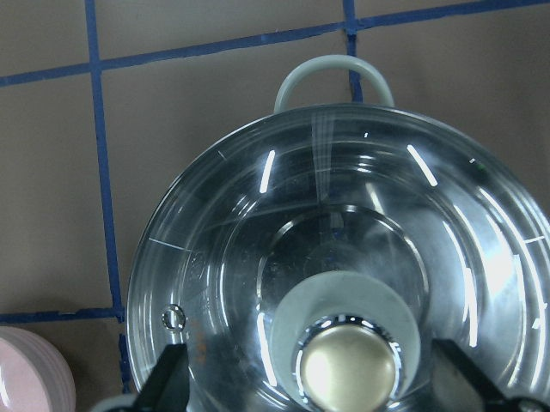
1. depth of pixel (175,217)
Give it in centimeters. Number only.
23.4
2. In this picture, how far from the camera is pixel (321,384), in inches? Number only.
6.2
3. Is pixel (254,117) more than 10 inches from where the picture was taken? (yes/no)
Yes.
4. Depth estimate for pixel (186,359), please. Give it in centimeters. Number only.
14.4
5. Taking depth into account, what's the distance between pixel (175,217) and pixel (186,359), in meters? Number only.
0.105
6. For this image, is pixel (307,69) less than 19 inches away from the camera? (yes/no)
Yes.
